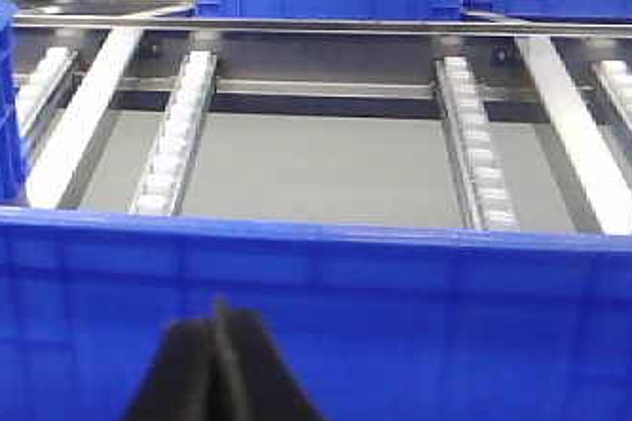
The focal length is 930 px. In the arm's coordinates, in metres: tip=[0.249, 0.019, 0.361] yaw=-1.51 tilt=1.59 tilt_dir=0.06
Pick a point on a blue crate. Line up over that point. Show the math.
Blue crate: pixel (352, 249)
Where the gripper would land: below the image
Offset right in the image ≈ 0.072 m
Offset up in the image ≈ 0.324 m
Image right, in the arm's axes = (cos(yaw), sin(yaw)) = (cos(-1.51), sin(-1.51)) = (0.061, -0.998)
Image up, in the arm's axes = (-sin(yaw), cos(yaw)) = (0.998, 0.061)
Move = offset right × image right + offset up × image up = 0.072 × (0.061, -0.998) + 0.324 × (0.998, 0.061) = (0.328, -0.052) m
New position = tip + move = (0.249, 0.019) + (0.328, -0.052) = (0.577, -0.033) m
Distance to move = √(0.328² + (-0.052)²) = 0.332 m
Lined up already (within 0.02 m)? 0.332 ≥ 0.02, so no
